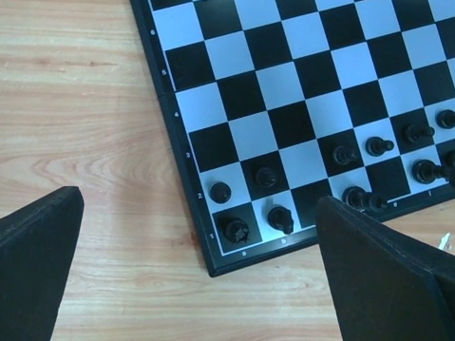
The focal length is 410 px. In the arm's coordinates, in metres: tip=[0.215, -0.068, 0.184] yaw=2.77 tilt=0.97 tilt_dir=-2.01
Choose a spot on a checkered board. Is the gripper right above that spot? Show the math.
Checkered board: at (308, 59)
Spot straight below the gripper: (177, 193)
Gap right in the image ≈ 0.099 m
Gap up in the image ≈ 0.107 m
Image right, in the arm's axes = (cos(yaw), sin(yaw)) = (cos(2.77), sin(2.77)) = (-0.932, 0.363)
Image up, in the arm's axes = (-sin(yaw), cos(yaw)) = (-0.363, -0.932)
Move = gap right × image right + gap up × image up = 0.099 × (-0.932, 0.363) + 0.107 × (-0.363, -0.932) = (-0.131, -0.064) m
Target = tip + move = (0.215, -0.068) + (-0.131, -0.064) = (0.084, -0.132) m
Length of the move = √((-0.131)² + (-0.064)²) = 0.146 m
Lined up (within 0.02 m)? 0.146 ≥ 0.02, so no
